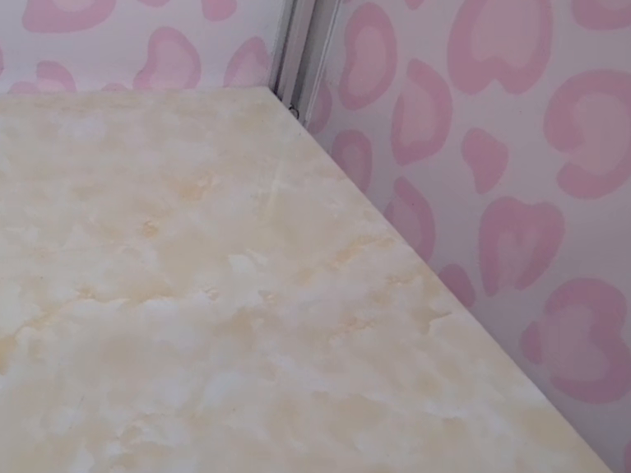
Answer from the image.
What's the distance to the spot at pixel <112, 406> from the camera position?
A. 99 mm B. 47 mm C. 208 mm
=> C.
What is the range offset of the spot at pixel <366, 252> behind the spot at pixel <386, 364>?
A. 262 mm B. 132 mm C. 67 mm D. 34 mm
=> C.
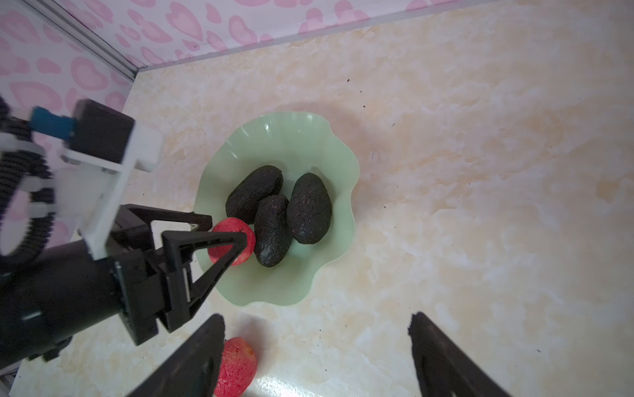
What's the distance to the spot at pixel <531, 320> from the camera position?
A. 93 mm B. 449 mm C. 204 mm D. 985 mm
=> C.
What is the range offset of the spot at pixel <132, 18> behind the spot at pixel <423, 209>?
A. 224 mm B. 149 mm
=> A.
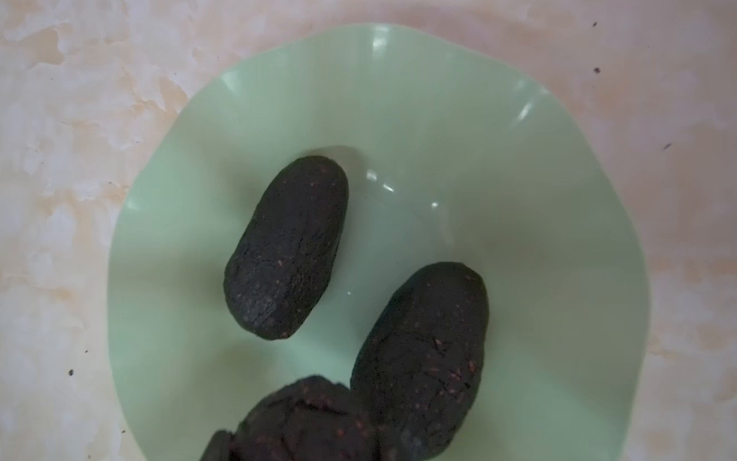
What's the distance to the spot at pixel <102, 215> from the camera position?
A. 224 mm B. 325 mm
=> A.
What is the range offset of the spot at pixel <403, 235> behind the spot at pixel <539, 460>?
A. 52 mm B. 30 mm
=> A.
